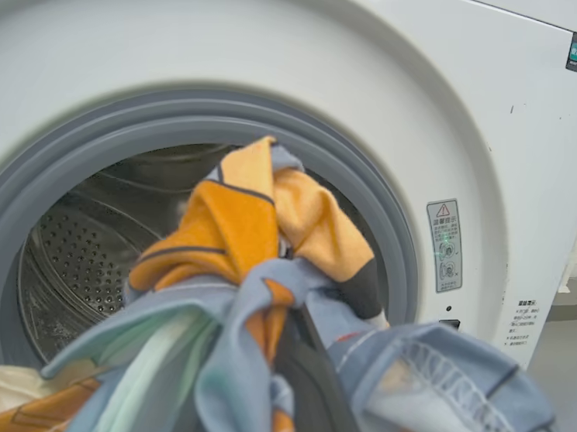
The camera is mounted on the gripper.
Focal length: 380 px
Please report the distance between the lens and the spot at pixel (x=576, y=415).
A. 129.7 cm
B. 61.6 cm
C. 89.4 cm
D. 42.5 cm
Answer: C. 89.4 cm
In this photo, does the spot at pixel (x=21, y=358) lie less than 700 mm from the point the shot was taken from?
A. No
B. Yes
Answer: B. Yes
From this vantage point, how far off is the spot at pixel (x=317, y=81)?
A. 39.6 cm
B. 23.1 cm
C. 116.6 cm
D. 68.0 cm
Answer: B. 23.1 cm
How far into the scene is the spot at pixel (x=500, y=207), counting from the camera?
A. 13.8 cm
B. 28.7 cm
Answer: B. 28.7 cm
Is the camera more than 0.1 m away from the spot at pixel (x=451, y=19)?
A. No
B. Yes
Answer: B. Yes
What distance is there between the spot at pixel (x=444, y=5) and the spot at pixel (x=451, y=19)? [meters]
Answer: 0.010 m
